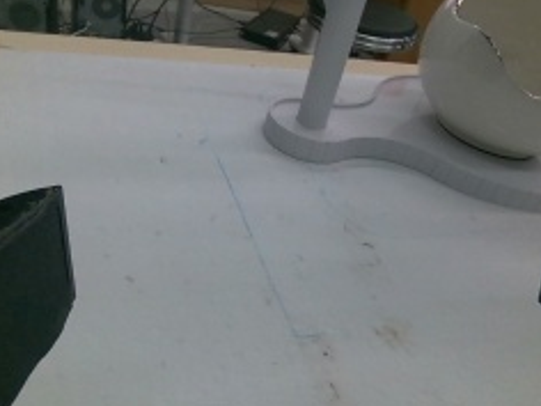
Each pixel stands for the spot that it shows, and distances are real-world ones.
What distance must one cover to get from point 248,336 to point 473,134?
0.707 ft

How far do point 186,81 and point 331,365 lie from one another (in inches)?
9.56

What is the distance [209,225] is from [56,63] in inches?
7.55

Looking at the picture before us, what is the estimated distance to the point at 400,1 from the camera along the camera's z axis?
2.283m

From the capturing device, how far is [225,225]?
0.822 ft

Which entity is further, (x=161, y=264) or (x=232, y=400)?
(x=161, y=264)

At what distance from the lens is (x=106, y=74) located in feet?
1.139

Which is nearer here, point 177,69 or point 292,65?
point 177,69

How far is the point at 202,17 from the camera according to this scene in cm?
230.2

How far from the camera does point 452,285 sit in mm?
255

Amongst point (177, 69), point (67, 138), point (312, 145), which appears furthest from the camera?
point (177, 69)

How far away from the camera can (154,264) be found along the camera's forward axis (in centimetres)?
22.0

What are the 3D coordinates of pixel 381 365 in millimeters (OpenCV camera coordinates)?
(45, 66, 206)

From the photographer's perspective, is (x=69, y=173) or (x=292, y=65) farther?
(x=292, y=65)

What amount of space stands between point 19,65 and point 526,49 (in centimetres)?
36.7

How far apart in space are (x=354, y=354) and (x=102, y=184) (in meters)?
0.148

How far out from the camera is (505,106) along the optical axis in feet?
0.988

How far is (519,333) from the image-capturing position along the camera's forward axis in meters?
0.239

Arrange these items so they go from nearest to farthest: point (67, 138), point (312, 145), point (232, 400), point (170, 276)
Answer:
point (232, 400)
point (170, 276)
point (67, 138)
point (312, 145)

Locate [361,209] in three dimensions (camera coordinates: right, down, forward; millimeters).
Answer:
(52, 4, 288)

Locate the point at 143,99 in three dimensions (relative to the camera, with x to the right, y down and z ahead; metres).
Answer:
(-0.086, -0.069, 0.330)

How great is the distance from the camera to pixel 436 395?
0.200 m

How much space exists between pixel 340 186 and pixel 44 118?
0.181 meters
